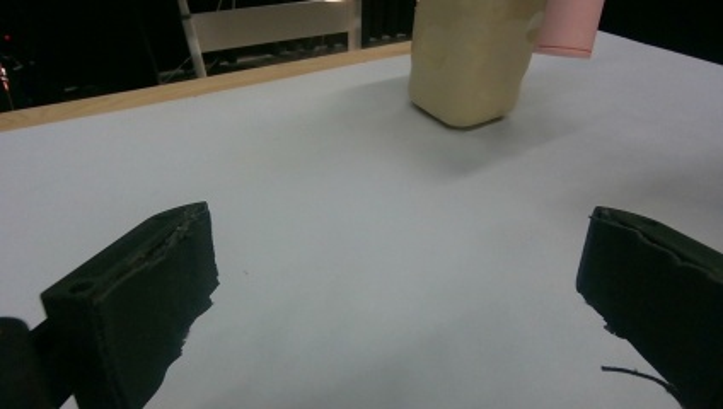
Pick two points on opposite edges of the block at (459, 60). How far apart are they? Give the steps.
Real size ≈ 9.7 cm
Opposite edges: (412, 57), (528, 66)
Size in pixels = sqrt((528 - 412)^2 + (66 - 57)^2) = 116 px
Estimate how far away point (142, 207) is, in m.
0.24
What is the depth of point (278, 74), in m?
0.47
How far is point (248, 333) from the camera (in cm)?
17.7
